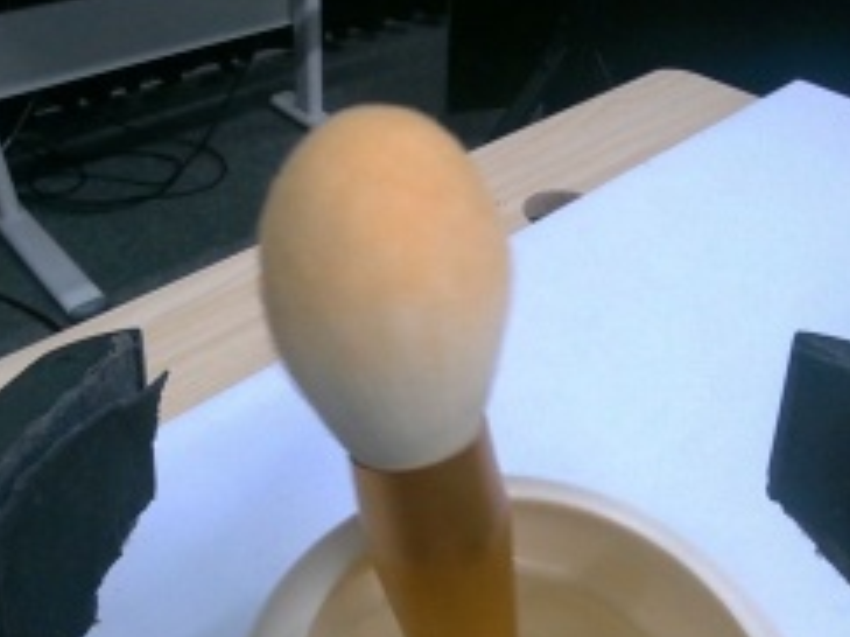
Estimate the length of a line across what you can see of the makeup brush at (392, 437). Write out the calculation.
Physical size ≈ 8.4 cm
Endpoints: (377, 106), (401, 623)
Apparent size = √((401 - 377)² + (623 - 106)²) = 518 px
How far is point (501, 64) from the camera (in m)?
1.579
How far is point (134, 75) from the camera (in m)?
1.976
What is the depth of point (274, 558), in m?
0.240
